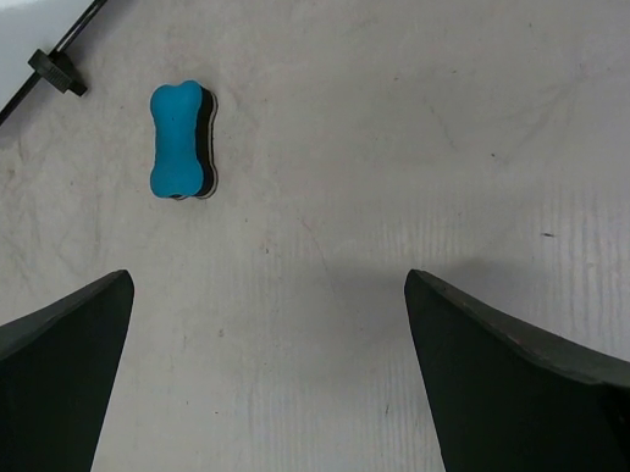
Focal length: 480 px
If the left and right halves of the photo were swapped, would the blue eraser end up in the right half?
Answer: Yes
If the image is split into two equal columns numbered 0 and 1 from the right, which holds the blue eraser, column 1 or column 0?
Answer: Column 1
